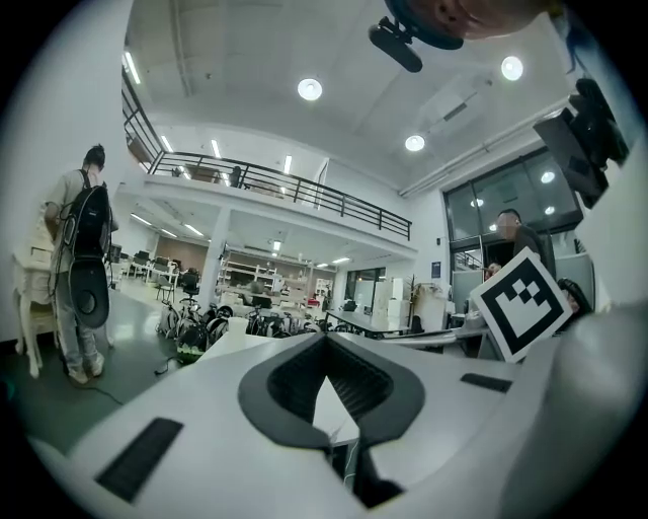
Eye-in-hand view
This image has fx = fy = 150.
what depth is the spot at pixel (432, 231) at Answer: 3.893 metres
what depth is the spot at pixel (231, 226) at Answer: 4.024 metres
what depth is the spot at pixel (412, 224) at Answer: 4.639 metres
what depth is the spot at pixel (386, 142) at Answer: 3.744 metres
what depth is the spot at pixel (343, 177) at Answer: 4.167 metres
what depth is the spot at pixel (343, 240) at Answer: 3.922 metres
